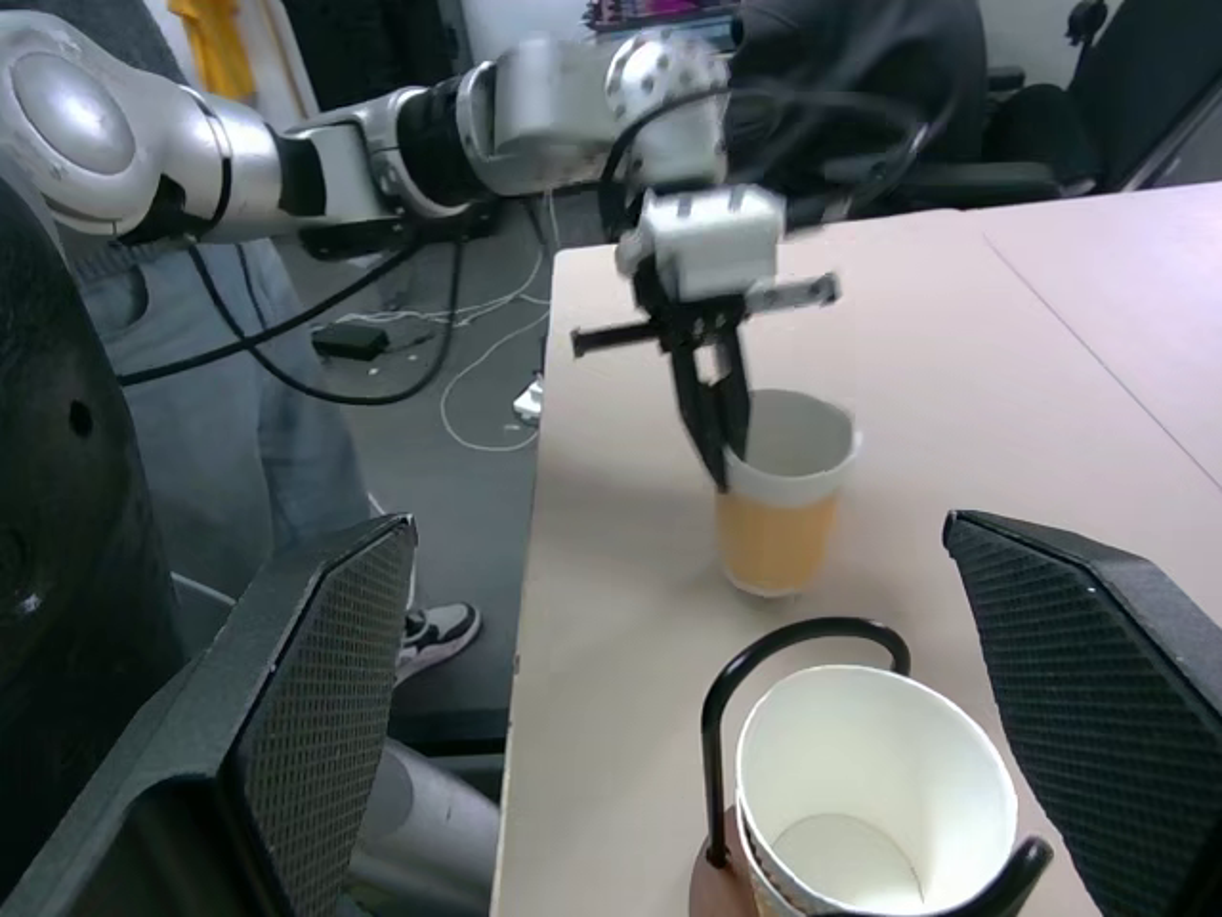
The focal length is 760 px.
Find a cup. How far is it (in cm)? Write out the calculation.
Location: (804, 440)
Edge pixels: (745, 591), (811, 396)
Span in the image = sqrt((811 - 745)^2 + (591 - 396)^2) = 206 px
Actual span ≈ 10.2 cm
Depth = focal length * actual span / span in the image = 760 * 10.2 / 206 = 37.6 cm
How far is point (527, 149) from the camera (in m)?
0.353
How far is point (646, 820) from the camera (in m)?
0.303
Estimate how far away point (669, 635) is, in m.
0.373
